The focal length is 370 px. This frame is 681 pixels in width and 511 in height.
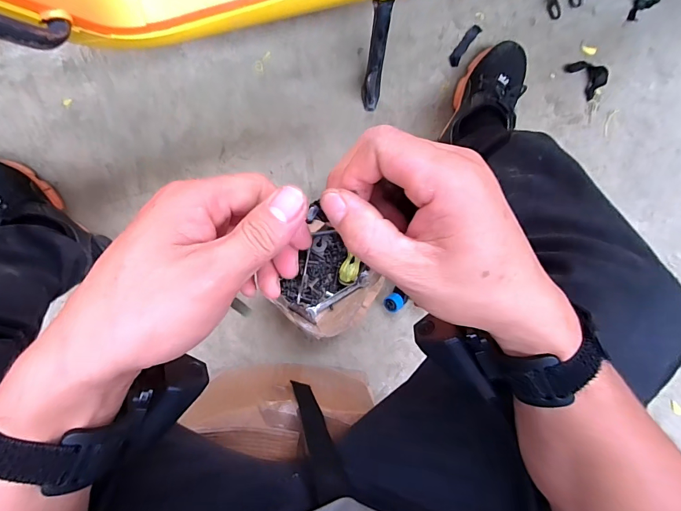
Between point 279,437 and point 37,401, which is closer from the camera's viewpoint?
point 37,401

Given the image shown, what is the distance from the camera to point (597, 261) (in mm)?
296

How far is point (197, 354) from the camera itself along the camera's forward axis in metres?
0.660

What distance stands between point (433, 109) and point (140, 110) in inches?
20.42

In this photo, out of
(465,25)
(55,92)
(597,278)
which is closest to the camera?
(597,278)

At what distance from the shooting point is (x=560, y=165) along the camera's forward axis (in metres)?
0.426

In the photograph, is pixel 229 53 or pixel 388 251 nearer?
pixel 388 251

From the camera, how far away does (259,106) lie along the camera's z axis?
64.8cm

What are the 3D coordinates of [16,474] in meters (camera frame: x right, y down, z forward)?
(-0.139, 0.094, 0.153)

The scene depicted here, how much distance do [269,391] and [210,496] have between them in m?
0.209

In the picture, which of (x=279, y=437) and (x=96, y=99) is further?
(x=96, y=99)

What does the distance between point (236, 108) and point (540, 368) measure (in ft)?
2.032

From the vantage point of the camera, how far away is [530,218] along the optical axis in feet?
1.271

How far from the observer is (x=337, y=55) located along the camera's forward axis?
2.136 feet

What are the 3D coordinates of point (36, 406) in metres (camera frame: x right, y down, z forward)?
(-0.124, 0.062, 0.145)

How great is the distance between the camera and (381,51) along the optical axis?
600mm

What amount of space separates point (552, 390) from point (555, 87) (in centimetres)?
70.5

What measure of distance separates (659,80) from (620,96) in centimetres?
9.5

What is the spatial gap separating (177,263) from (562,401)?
0.206 m

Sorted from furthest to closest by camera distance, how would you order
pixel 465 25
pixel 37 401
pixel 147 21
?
1. pixel 465 25
2. pixel 147 21
3. pixel 37 401

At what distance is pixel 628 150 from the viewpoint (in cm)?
73.6

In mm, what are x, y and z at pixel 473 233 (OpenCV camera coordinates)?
(57, -9, 161)

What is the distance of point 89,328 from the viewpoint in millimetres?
145
